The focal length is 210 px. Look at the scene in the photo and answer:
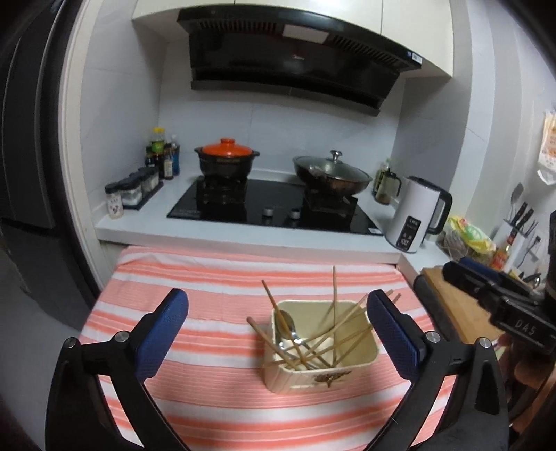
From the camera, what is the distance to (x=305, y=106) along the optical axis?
35.81 inches

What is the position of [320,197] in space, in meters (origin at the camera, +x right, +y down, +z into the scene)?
(0.172, -0.124, 0.807)

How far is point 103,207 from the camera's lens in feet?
1.816

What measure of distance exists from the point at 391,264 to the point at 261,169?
0.756 meters

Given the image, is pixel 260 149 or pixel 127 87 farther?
pixel 260 149

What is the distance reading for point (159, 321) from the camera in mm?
77

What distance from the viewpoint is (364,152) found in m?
1.036

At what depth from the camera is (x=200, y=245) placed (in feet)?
1.840

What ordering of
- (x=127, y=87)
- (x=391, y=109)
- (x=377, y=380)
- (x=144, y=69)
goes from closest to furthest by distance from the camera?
(x=377, y=380) → (x=127, y=87) → (x=144, y=69) → (x=391, y=109)

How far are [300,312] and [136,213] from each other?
24.12 inches

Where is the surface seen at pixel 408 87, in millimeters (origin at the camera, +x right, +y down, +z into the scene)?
(709, -760, 797)

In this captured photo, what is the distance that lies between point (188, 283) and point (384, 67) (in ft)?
3.489

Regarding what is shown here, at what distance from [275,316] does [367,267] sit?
418 mm

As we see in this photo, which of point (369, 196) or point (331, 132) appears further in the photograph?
point (369, 196)

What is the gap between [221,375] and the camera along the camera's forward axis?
1.001 feet

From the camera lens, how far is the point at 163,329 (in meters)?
0.079

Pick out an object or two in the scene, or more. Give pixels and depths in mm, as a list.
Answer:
- striped cloth (209, 277): 508 mm
- cream utensil holder (320, 376): 242 mm
- cloth-covered desk (385, 279): 588 mm

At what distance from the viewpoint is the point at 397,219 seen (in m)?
0.644
